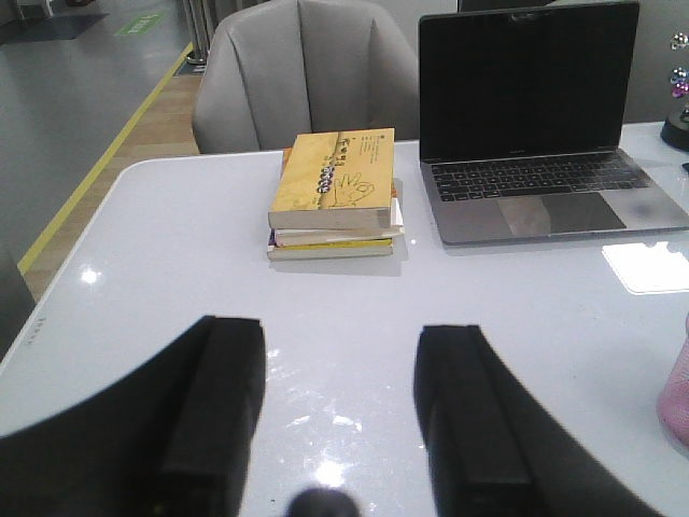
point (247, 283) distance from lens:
61 cm
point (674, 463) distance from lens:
41 cm
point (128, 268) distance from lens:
65 cm
